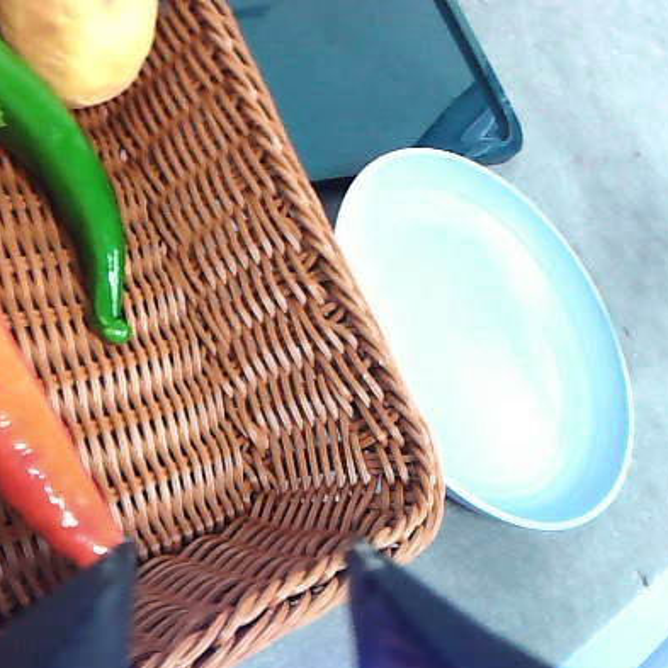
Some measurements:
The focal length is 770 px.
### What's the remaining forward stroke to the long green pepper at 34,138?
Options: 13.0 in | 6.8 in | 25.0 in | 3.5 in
6.8 in

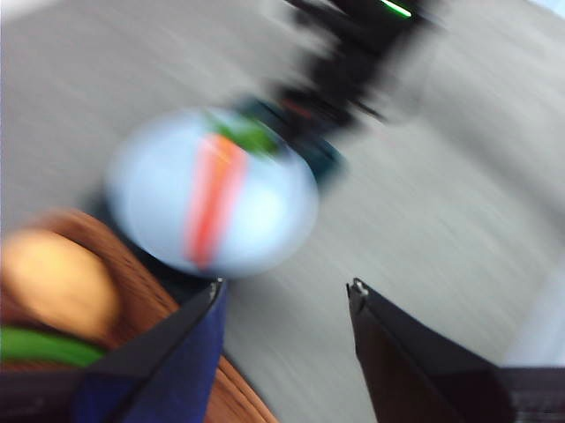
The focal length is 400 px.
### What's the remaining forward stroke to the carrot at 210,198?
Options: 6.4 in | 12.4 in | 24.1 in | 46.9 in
12.4 in

